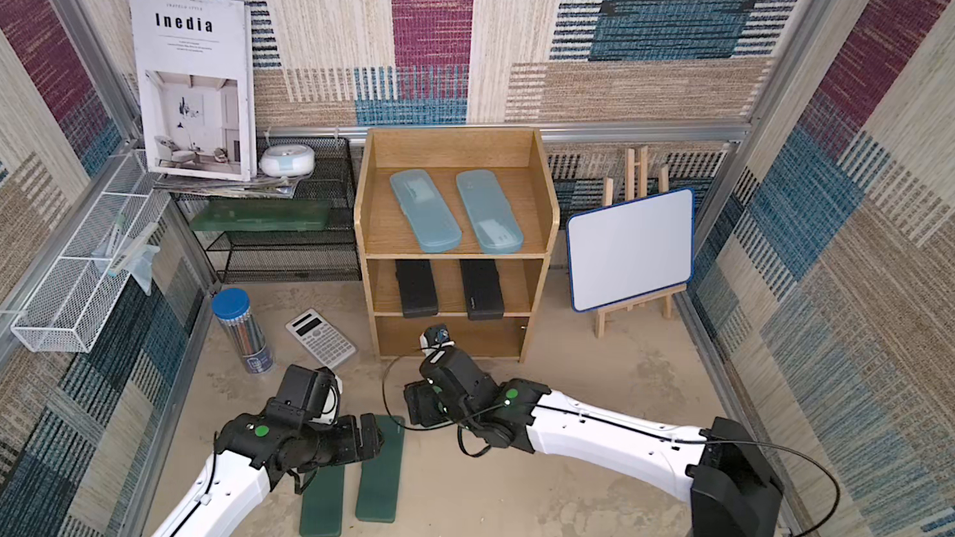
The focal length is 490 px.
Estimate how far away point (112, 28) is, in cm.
81.5
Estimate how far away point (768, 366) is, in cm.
96.4
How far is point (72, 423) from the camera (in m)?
0.784
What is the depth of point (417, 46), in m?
0.844
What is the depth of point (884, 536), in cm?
72.1
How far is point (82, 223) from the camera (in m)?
0.772
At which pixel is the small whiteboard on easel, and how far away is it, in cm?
(619, 253), 100.5 cm
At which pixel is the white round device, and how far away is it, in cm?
(282, 159), 88.5 cm
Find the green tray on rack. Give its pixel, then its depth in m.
(218, 213), 1.009 m
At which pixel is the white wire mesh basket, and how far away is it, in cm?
(69, 309), 71.9 cm
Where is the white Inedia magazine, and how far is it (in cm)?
(196, 51), 77.2 cm
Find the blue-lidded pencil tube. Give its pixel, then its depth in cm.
(232, 305), 90.8 cm
